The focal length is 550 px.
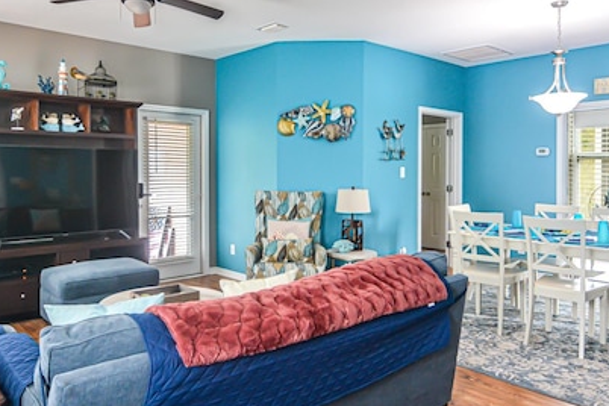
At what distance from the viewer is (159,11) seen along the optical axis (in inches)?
189

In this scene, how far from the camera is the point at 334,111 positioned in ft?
19.4

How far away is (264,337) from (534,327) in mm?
3463

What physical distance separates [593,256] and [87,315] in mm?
3448

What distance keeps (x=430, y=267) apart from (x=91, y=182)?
12.6ft

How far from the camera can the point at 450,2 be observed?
187 inches

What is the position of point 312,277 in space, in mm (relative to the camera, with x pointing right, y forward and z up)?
(32, 2241, -311)

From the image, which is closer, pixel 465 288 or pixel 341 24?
pixel 465 288

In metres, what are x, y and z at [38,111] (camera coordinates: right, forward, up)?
(-2.48, 5.00, 0.85)

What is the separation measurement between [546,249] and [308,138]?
274 cm

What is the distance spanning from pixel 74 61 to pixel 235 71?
180cm

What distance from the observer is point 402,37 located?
5828 millimetres

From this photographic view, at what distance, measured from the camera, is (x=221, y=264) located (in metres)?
6.68

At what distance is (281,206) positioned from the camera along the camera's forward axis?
19.0 ft

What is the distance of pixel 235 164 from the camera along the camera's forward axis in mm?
6465

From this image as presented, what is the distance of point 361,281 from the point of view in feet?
7.50

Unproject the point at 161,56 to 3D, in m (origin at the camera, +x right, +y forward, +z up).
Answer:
(-1.63, 6.24, 1.64)

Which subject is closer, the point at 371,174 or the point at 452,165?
the point at 371,174

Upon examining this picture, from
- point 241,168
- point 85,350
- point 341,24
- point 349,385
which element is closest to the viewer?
point 85,350

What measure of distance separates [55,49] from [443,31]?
3816 millimetres

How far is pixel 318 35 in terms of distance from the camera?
18.9 feet

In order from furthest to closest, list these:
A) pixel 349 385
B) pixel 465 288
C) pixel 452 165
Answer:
1. pixel 452 165
2. pixel 465 288
3. pixel 349 385

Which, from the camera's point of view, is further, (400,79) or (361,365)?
(400,79)
